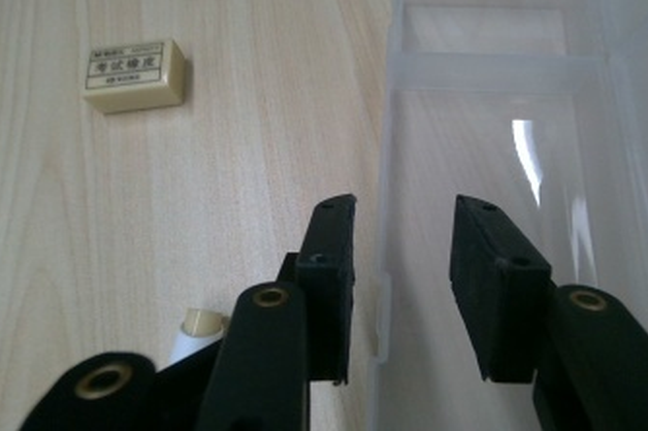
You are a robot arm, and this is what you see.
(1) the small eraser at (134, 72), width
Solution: 2.3 cm
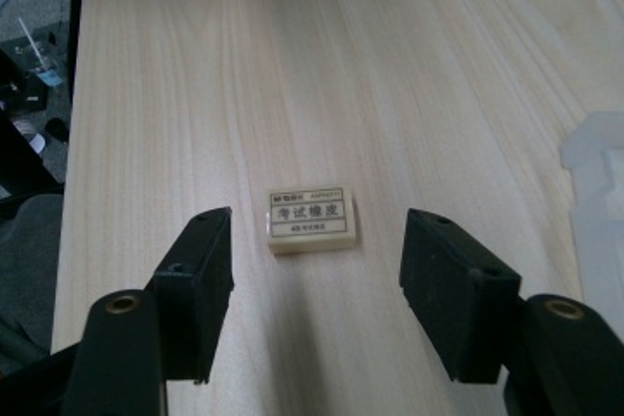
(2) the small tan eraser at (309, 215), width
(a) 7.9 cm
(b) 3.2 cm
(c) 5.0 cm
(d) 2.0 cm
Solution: b
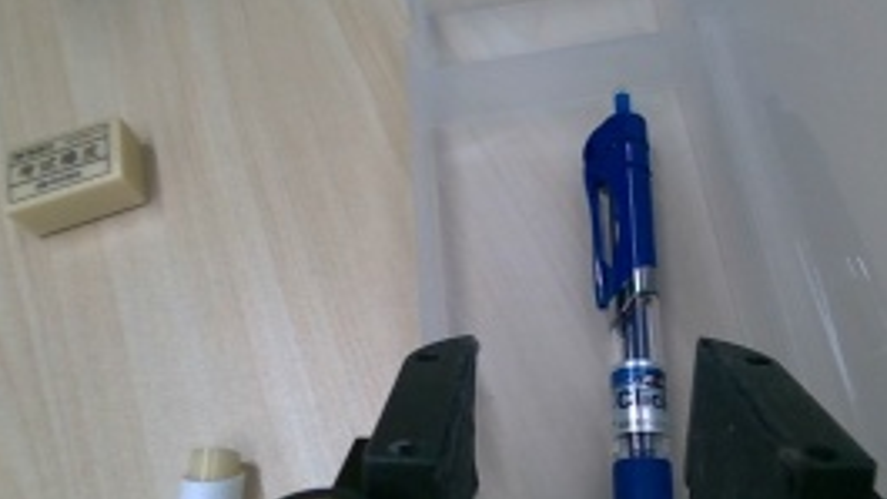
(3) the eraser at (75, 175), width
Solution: 2.4 cm
